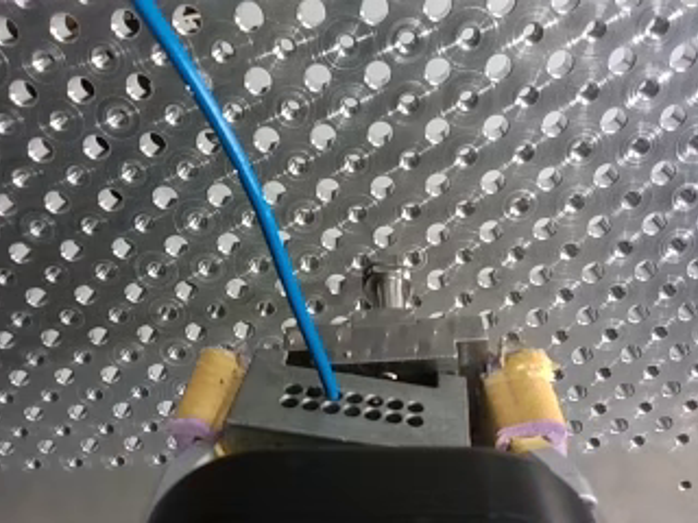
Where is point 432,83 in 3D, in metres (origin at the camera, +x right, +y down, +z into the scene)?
(0.029, -0.062, 0.230)

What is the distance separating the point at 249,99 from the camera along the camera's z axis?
235 millimetres

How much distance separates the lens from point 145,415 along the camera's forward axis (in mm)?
307

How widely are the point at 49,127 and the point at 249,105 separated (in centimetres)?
7.4

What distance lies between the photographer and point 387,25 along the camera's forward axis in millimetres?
221

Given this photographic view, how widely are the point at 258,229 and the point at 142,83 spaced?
67 mm

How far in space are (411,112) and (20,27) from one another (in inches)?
5.31

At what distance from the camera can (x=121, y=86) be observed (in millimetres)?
235

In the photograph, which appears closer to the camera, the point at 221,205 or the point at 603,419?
the point at 221,205

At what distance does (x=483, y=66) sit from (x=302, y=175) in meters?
0.075

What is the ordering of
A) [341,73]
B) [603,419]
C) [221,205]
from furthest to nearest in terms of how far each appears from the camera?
[603,419], [221,205], [341,73]

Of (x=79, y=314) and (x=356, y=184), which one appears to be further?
(x=79, y=314)

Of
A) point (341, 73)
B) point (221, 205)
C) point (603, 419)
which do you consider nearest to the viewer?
point (341, 73)

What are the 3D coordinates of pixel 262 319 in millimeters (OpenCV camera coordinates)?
(-37, 25, 280)

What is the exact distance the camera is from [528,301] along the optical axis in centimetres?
27.1

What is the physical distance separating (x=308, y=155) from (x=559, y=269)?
0.360 ft

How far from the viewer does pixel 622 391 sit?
29.4 centimetres

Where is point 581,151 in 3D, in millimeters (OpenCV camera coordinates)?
(85, -40, 239)

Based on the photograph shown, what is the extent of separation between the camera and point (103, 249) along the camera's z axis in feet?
0.873

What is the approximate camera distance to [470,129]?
0.237 meters

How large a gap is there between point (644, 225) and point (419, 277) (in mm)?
89

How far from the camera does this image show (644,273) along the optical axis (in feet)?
0.860

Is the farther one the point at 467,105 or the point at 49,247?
the point at 49,247
